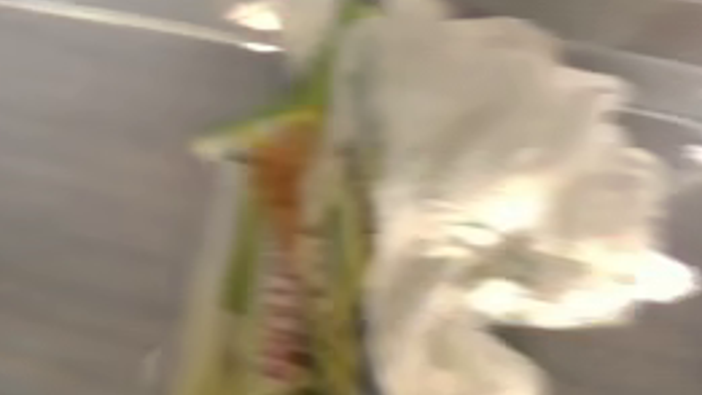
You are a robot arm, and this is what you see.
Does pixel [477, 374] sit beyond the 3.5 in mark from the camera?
yes
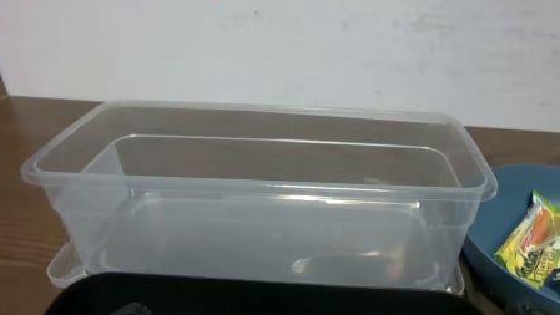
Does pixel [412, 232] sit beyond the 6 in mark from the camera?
yes
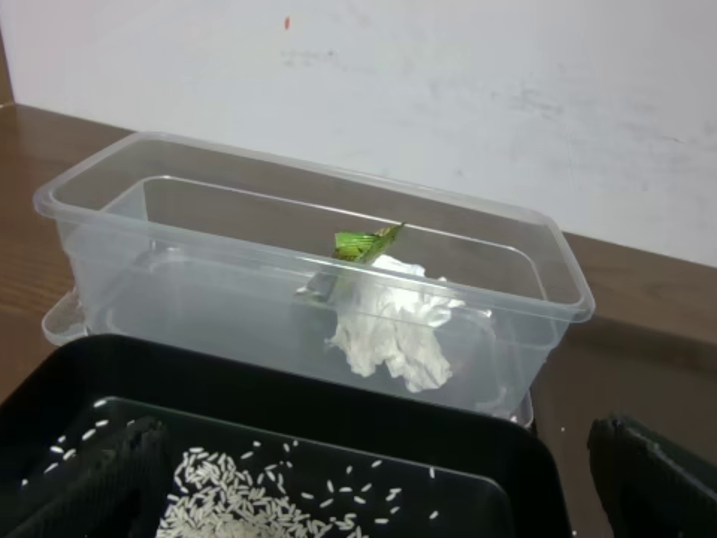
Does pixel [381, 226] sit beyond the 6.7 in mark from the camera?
yes
